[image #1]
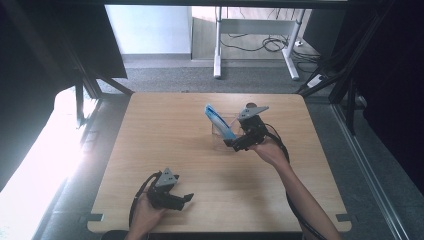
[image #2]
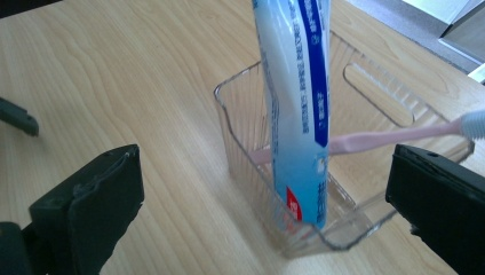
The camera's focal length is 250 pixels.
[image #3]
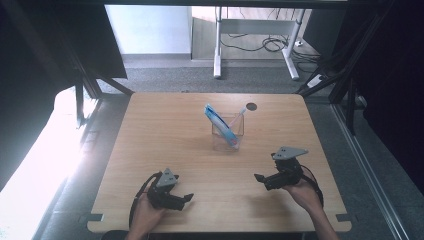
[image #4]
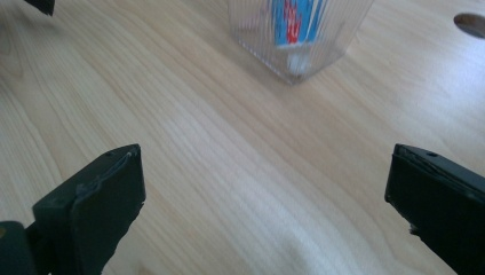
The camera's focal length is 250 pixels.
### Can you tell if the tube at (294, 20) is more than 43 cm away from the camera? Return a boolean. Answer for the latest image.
false

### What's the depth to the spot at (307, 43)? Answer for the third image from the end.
13.3 cm

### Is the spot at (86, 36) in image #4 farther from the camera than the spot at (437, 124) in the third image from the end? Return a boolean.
true

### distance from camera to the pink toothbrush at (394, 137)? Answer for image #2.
14.6 cm

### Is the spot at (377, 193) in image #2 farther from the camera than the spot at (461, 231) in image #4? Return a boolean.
true

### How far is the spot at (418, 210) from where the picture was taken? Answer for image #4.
7.6 cm

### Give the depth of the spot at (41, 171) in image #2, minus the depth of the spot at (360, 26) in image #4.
-4.6 cm

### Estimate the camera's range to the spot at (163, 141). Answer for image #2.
25.2 cm

